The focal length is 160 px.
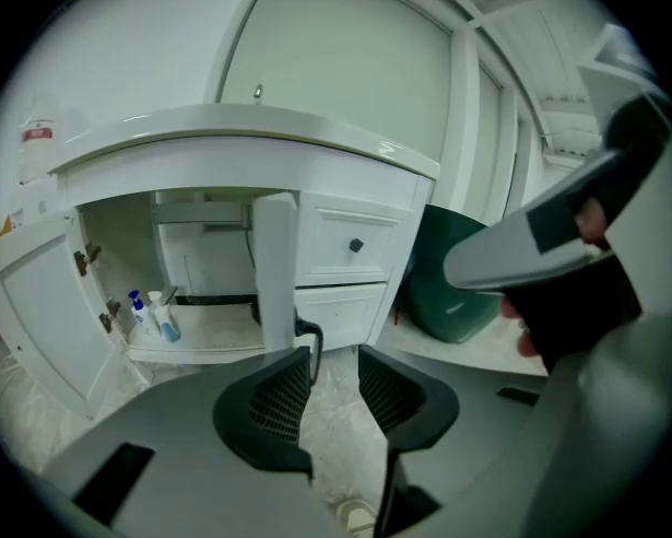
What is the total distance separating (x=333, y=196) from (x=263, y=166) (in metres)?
0.142

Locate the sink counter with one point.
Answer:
(250,120)

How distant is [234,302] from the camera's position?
845 mm

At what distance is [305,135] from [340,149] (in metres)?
0.076

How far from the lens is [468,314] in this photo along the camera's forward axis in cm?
69.3

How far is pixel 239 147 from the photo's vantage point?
8.70 inches

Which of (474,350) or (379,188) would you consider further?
(474,350)

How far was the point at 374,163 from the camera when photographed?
1.036 feet

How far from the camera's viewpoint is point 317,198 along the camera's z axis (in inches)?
12.03

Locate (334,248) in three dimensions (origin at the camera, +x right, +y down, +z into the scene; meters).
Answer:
(-0.003, -0.047, 0.382)

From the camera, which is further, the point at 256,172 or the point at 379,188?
the point at 379,188

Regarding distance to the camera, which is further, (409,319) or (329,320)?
(409,319)

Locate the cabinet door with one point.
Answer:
(275,269)

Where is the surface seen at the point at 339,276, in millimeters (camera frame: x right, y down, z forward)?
(8, 18, 423)

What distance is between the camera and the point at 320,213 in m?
0.325

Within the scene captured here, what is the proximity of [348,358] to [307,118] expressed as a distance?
2.746 feet

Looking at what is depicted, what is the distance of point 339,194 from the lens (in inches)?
12.76

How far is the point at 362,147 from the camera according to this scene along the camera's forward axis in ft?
0.932

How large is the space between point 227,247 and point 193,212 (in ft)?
0.775
